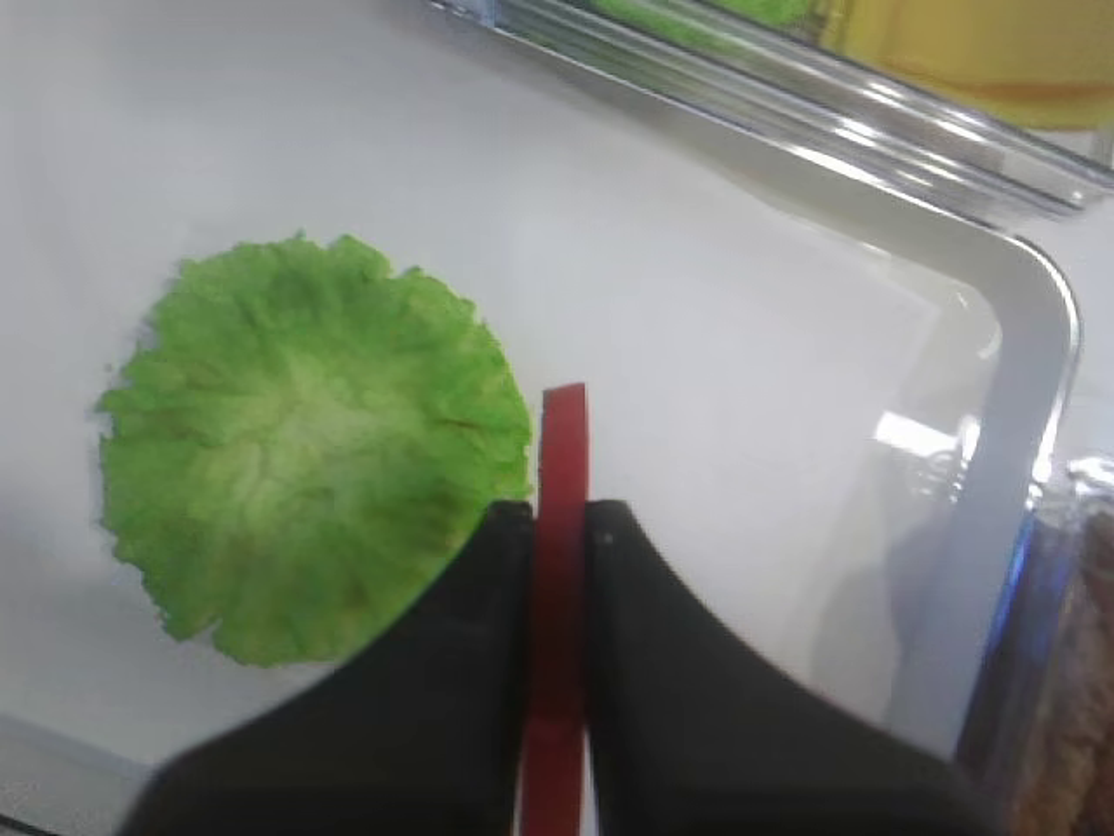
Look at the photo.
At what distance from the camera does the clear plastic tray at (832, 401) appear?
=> 0.28 metres.
